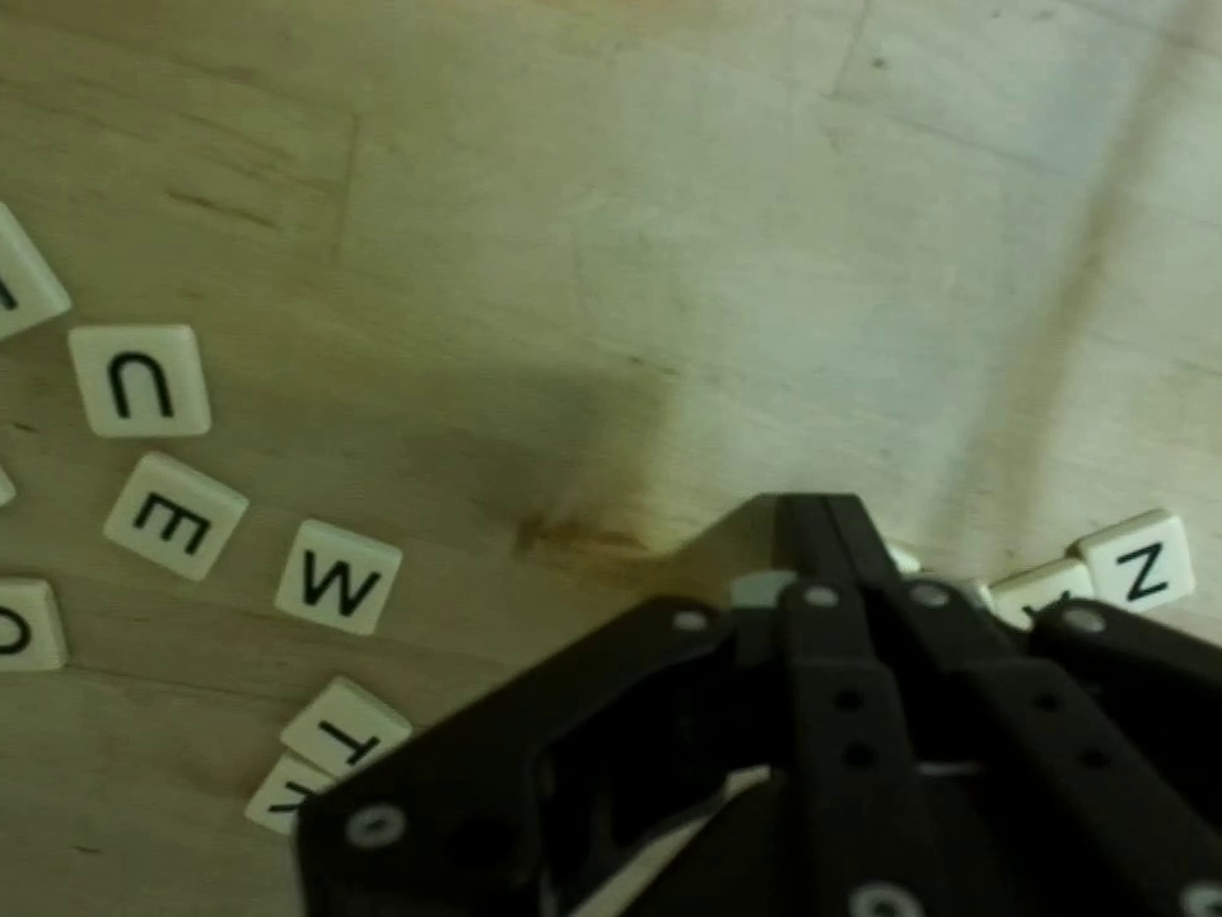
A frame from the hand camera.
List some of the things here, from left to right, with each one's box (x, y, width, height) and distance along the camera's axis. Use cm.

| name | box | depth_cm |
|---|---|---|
| white letter tile | [69, 325, 144, 113] | 15.3 |
| white letter tile | [104, 452, 144, 129] | 16.3 |
| white letter tile | [275, 520, 127, 114] | 17.0 |
| white letter tile | [280, 678, 131, 99] | 18.4 |
| white letter tile | [1077, 509, 118, 104] | 18.0 |

